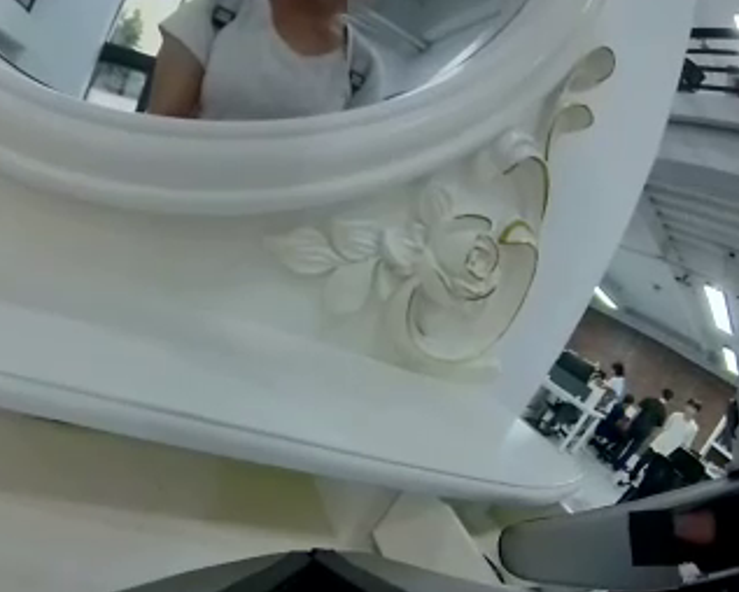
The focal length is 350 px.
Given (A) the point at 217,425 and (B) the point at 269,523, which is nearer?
(A) the point at 217,425

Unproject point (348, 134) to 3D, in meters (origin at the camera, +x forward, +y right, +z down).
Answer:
(0.195, -0.010, -0.090)

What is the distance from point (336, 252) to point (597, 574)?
21.3 cm

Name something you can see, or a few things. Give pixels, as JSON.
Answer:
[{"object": "carved mirror", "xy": [155, 171]}]

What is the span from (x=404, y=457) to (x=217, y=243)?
0.508ft

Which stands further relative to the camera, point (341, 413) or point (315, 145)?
point (315, 145)

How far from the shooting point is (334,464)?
0.124 meters

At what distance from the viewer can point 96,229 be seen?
0.162 metres

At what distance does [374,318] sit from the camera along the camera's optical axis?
0.254 metres

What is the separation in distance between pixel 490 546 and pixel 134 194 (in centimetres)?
32.7

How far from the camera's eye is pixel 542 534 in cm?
11.7

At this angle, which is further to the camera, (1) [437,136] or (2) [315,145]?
(1) [437,136]

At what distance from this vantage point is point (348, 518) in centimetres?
18.6

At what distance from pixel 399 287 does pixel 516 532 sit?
0.561 feet

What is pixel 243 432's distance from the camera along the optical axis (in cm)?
11.1

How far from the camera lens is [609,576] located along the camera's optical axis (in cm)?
9.1

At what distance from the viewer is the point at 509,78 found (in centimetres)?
22.7

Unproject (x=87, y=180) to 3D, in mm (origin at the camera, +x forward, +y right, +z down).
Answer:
(146, -137, -66)
